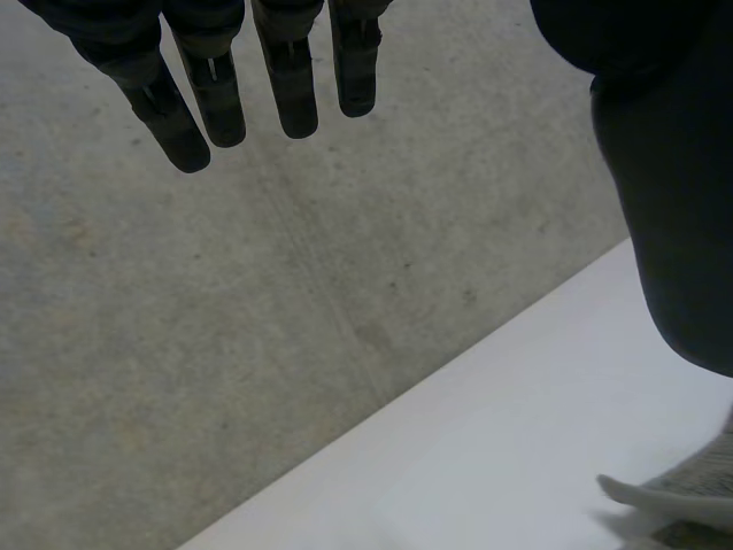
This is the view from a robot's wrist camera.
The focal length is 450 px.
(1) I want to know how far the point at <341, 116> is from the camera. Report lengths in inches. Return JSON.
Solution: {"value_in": 27.6}
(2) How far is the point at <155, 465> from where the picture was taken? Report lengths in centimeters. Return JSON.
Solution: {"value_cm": 55.8}
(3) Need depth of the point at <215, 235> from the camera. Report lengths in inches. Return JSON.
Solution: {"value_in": 24.2}
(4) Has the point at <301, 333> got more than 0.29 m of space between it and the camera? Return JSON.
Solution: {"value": true}
